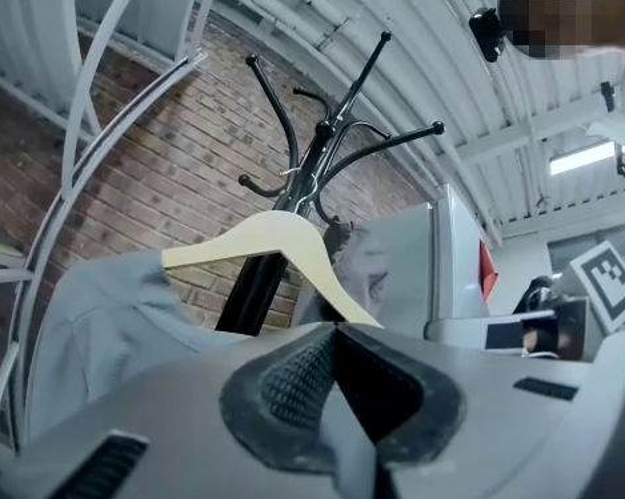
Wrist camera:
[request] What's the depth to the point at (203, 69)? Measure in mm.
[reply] 664 millimetres.
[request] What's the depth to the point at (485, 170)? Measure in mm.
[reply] 1578 millimetres.
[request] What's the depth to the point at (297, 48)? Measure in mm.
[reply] 895 millimetres.
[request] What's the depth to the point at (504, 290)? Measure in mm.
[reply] 1934 millimetres.
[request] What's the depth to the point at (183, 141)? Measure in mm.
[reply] 626 millimetres.
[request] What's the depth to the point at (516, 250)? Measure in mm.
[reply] 1927 millimetres.
